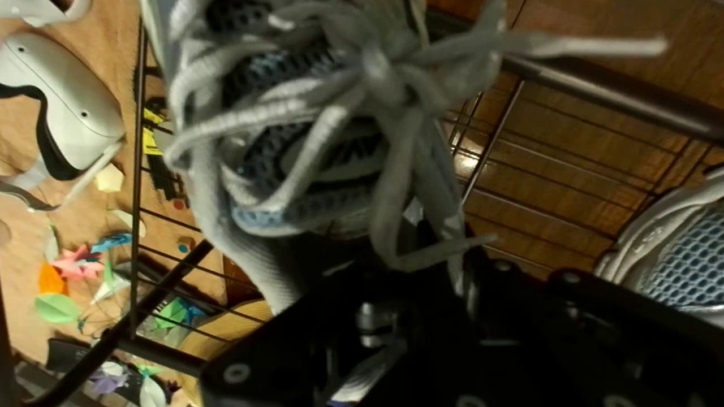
depth check: the point at (86, 375) beyond the point at (270, 209)? Yes
Which has more distance from the camera: the point at (679, 306) or the point at (151, 216)? the point at (151, 216)
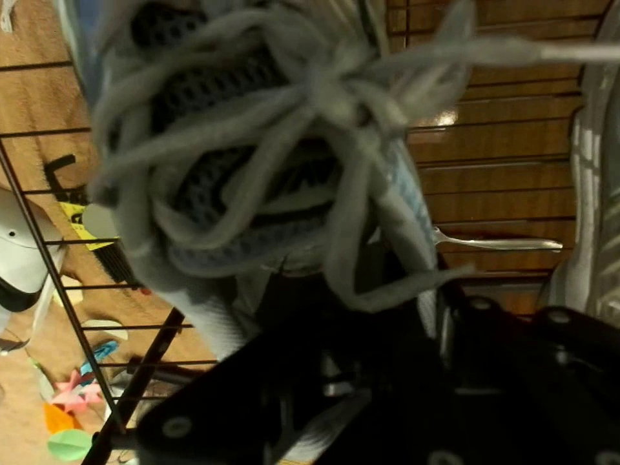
depth check: the point at (118, 431) beyond the point at (144, 308)? No
Which has more distance from the camera: the point at (163, 436) or the point at (177, 86)? the point at (177, 86)
